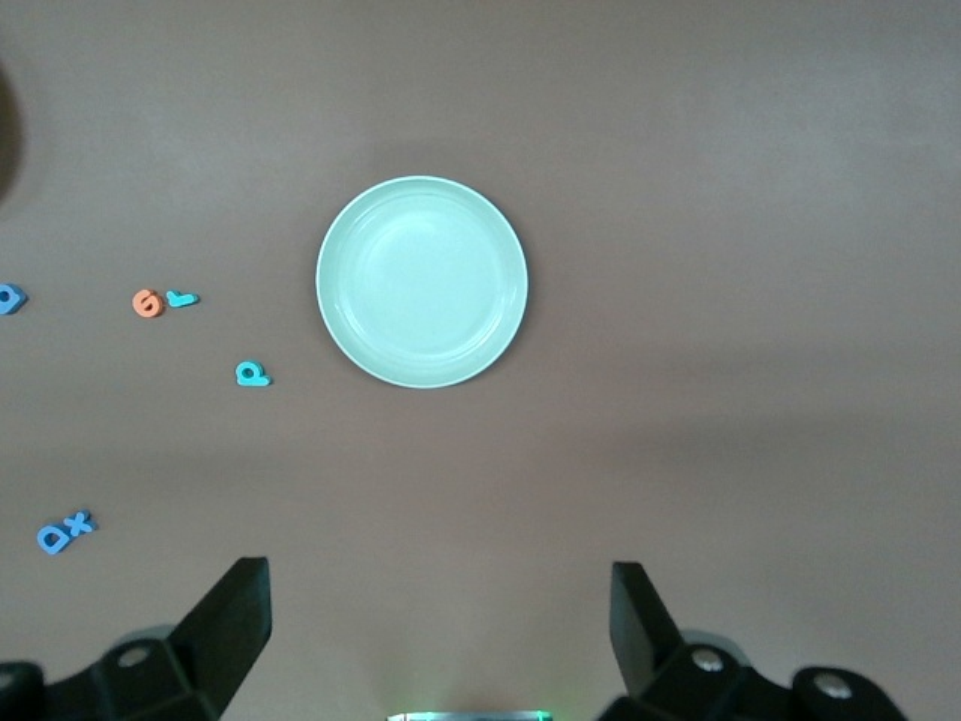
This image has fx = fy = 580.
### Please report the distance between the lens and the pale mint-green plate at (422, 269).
About 56.3 centimetres.

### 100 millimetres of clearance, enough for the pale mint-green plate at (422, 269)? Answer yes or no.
No.

